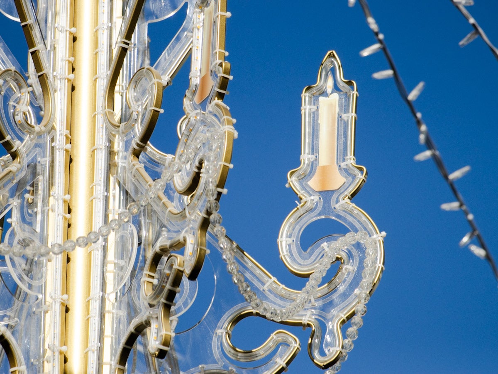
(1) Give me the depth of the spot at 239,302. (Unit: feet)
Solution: 7.6 feet
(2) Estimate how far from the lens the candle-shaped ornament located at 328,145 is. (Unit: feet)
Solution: 7.9 feet
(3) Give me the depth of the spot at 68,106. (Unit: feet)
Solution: 7.9 feet
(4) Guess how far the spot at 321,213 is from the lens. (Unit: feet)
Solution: 7.8 feet
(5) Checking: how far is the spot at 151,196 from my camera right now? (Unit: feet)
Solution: 7.5 feet
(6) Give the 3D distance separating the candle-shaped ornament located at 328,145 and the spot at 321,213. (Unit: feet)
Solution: 0.4 feet
